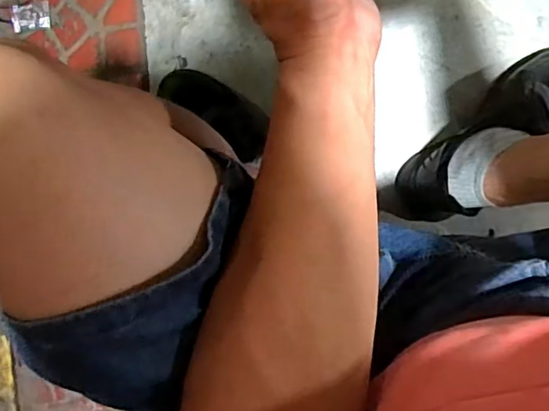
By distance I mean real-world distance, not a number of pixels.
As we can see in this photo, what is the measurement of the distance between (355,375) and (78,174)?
180mm

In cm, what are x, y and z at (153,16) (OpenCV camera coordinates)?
(-17.1, -26.7, 66.4)

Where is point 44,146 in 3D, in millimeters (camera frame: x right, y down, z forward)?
(-105, -28, 222)

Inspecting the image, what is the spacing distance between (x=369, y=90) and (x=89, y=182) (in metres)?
0.170

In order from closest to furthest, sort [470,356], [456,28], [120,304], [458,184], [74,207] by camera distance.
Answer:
[74,207]
[120,304]
[470,356]
[458,184]
[456,28]

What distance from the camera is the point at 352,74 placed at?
290mm

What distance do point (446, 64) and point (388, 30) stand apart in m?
0.090

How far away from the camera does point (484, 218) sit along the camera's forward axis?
2.354ft

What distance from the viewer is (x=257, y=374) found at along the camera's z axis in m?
0.274

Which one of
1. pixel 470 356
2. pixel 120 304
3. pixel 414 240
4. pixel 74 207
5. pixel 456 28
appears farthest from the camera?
pixel 456 28

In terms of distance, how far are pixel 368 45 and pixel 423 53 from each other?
409 millimetres

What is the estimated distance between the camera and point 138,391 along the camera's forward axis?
296mm

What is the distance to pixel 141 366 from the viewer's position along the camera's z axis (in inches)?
11.29

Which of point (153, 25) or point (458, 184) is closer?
point (458, 184)

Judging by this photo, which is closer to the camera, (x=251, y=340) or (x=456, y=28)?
(x=251, y=340)

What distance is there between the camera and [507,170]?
0.532 metres

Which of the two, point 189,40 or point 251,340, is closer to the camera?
point 251,340

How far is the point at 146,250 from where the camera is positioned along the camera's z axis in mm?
265

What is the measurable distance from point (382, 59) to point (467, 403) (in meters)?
0.492

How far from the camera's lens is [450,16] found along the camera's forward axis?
654 mm

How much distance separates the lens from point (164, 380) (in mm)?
296

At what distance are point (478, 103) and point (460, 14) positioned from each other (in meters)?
0.123

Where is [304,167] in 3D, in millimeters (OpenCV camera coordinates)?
(17, -23, 290)
